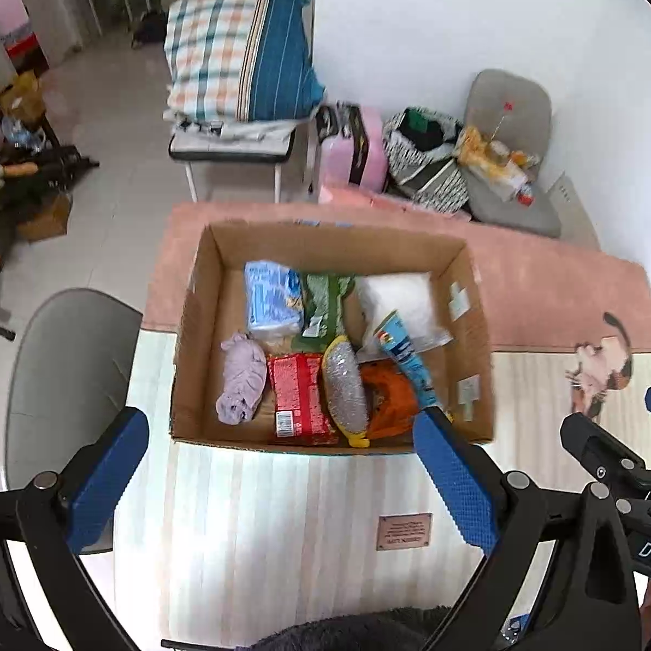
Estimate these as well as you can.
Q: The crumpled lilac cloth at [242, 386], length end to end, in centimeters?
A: Looks like 10.8 centimeters.
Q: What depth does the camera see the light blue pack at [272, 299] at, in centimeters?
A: 42.8 centimeters from the camera.
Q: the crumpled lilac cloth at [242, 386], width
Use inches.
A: About 2.0 inches.
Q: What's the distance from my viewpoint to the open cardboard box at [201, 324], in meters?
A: Somewhere near 0.399 meters.
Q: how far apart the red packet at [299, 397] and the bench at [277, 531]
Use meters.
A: Roughly 0.179 meters.
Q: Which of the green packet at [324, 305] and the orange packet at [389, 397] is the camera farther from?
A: Probably the green packet.
